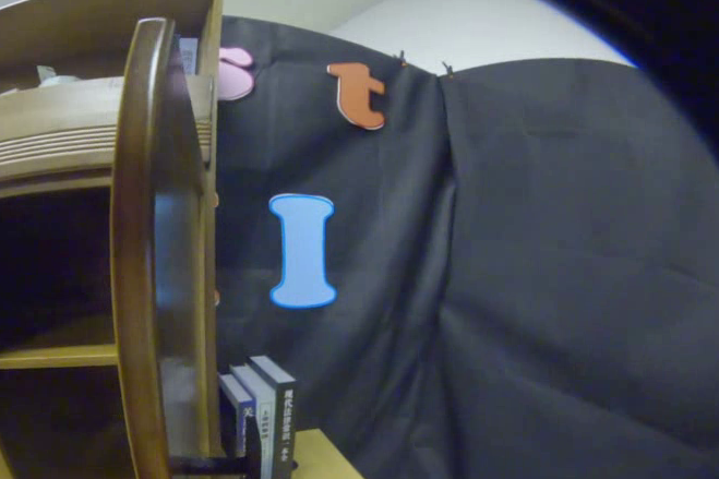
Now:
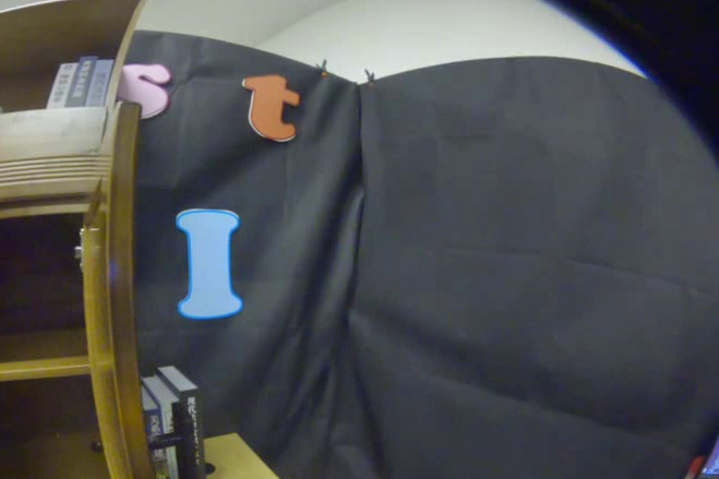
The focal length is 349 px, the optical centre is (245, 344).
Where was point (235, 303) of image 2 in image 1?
[328, 293]
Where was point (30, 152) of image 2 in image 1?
hidden
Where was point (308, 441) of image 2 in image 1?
[387, 440]
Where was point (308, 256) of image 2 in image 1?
[402, 248]
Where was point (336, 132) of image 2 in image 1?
[424, 122]
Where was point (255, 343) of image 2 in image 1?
[347, 335]
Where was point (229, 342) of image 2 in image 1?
[321, 333]
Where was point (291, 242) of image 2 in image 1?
[386, 233]
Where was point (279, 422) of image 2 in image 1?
[363, 420]
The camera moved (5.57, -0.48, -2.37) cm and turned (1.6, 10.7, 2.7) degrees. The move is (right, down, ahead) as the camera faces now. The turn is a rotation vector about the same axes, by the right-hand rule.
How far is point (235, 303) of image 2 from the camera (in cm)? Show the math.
Same point in image 1: (328, 293)
Lens distortion: too large to triangulate
Depth by eye ≈ 75.5 cm
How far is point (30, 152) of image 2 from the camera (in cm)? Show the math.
Same point in image 1: hidden, so can't triangulate
Depth by eye ≈ 24.2 cm
